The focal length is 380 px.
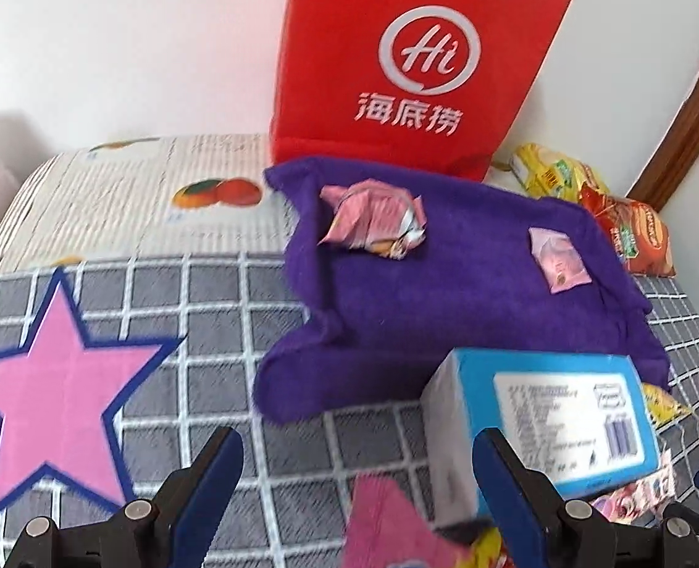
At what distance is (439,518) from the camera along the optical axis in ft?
0.586

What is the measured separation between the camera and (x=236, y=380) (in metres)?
0.218

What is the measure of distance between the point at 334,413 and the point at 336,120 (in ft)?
0.801

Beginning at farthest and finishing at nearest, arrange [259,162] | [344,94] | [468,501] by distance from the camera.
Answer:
[259,162] → [344,94] → [468,501]

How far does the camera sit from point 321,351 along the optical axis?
20.0 cm

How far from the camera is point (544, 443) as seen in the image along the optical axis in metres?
0.165

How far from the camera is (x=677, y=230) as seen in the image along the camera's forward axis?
0.541 m

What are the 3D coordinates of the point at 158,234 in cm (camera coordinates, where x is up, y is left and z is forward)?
(4.5, 15.7, 28.4)

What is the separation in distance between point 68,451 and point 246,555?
12.2 cm

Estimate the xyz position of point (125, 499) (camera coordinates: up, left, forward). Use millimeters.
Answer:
(-112, 124, 155)

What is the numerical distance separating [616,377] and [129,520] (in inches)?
10.65

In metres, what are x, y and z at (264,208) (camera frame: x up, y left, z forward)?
(0.068, 0.075, 0.328)

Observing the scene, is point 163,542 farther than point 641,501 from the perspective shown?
No

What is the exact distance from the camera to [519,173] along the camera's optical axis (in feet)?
1.566

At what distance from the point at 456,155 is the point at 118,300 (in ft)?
1.079

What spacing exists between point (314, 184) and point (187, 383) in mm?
184

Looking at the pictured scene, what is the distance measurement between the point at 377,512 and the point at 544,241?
0.322 m

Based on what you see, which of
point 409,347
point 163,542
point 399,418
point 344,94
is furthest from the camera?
point 344,94

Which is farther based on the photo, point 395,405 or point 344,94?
point 344,94

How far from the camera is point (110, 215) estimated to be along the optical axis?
0.951 feet

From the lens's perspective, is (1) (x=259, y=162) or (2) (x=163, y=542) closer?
(2) (x=163, y=542)

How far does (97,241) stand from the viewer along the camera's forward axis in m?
0.267

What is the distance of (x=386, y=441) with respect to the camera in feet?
0.692
